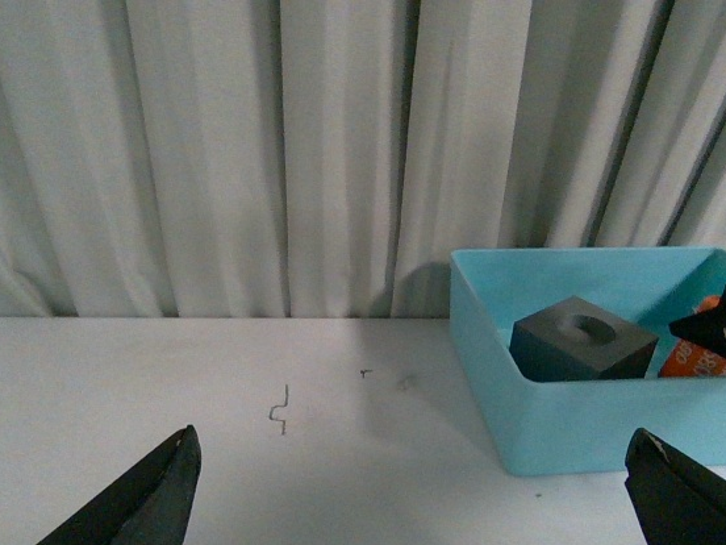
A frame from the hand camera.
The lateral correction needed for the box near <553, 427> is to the right.
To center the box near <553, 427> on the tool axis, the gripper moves 139 millimetres to the right and 192 millimetres down.
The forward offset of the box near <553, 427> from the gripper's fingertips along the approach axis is 221 millimetres.
